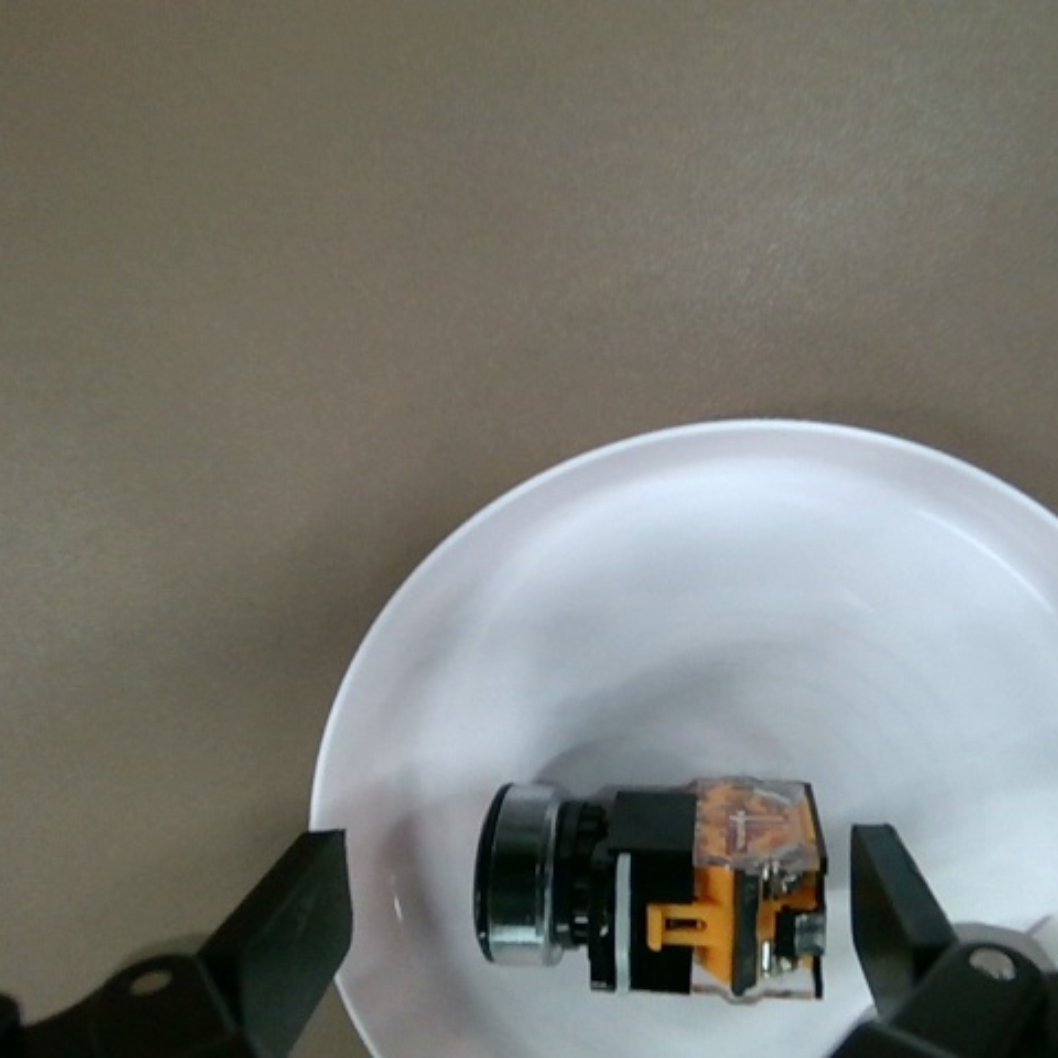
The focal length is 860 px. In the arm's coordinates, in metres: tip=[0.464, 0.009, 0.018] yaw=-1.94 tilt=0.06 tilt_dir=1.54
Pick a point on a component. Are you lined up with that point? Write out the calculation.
Component: at (686, 887)
Where the gripper would land: (598, 843)
Gap right in the image ≈ 0.017 m
Gap up in the image ≈ -0.005 m
Image right, in the arm's axes = (cos(yaw), sin(yaw)) = (cos(-1.94), sin(-1.94)) = (-0.361, -0.933)
Image up, in the arm's axes = (-sin(yaw), cos(yaw)) = (0.933, -0.361)
Move = gap right · image right + gap up · image up = 0.017 · (-0.361, -0.933) + (-0.005) · (0.933, -0.361) = (-0.011, -0.014) m
Target = tip + move = (0.464, 0.009) + (-0.011, -0.014) = (0.453, -0.005) m
Length of the move = √((-0.011)² + (-0.014)²) = 0.018 m
Lined up (within 0.02 m)? 0.018 < 0.02, so yes
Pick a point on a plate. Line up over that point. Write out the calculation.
Plate: at (834, 607)
Where the gripper would land: (598, 843)
Gap right in the image ≈ 0.048 m
Gap up in the image ≈ 0.041 m
Image right, in the arm's axes = (cos(yaw), sin(yaw)) = (cos(-1.94), sin(-1.94)) = (-0.361, -0.933)
Image up, in the arm's axes = (-sin(yaw), cos(yaw)) = (0.933, -0.361)
Move = gap right · image right + gap up · image up = 0.048 · (-0.361, -0.933) + 0.041 · (0.933, -0.361) = (0.021, -0.060) m
Target = tip + move = (0.464, 0.009) + (0.021, -0.060) = (0.485, -0.051) m
Length of the move = √(0.021² + (-0.060)²) = 0.064 m
Already lined up (within 0.02 m)? 0.064 ≥ 0.02, so no
